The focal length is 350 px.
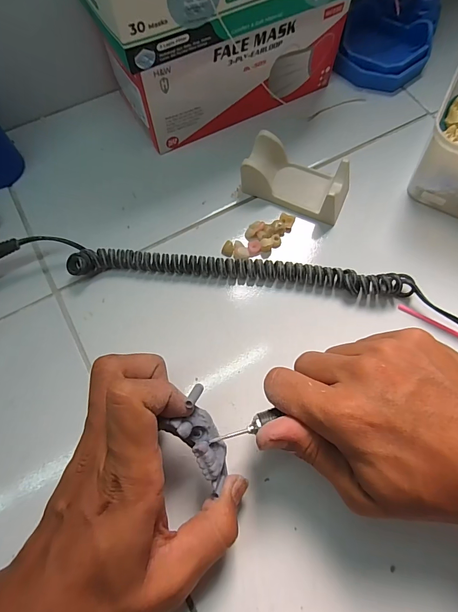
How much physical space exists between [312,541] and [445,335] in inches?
6.90

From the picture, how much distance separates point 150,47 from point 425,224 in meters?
0.273

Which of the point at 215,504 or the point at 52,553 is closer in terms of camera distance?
the point at 52,553

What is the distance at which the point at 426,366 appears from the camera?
19.0 centimetres

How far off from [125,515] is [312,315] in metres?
0.181

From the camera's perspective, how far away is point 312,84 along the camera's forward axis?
1.155ft

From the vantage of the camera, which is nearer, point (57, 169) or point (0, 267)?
point (0, 267)

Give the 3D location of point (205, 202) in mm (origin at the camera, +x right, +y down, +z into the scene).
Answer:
(-22, -95, 318)

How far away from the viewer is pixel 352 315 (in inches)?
10.70

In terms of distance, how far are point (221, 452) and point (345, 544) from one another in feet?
0.320

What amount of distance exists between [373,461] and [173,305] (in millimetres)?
177

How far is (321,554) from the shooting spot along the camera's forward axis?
21.7cm

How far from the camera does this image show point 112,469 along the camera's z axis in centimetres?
17.4

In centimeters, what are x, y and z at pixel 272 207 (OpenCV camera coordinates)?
(3.9, -9.0, 31.4)

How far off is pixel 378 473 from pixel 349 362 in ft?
0.185

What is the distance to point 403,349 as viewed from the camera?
19.7cm

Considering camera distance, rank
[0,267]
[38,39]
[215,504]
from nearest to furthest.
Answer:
[215,504], [0,267], [38,39]

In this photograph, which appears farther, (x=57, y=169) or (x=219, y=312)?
(x=57, y=169)

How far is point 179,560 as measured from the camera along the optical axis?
0.183 meters

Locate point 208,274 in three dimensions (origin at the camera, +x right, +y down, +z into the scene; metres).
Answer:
(-0.017, -0.026, 0.289)

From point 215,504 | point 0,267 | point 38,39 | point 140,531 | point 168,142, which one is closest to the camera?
point 140,531

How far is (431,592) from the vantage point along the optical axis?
21.1 centimetres

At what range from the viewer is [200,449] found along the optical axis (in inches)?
7.91
